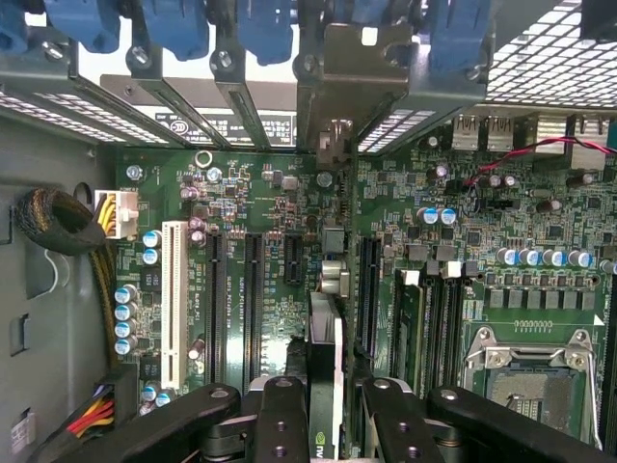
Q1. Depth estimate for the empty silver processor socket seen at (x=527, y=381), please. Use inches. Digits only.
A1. 8.3

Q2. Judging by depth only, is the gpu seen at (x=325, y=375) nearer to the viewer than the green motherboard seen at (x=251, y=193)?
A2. yes

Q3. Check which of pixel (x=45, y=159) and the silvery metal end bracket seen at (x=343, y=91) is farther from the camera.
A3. pixel (x=45, y=159)

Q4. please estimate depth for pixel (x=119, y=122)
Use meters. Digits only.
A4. 0.143

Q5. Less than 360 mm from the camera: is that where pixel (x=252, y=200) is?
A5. yes

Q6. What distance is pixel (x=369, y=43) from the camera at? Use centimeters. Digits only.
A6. 9.1

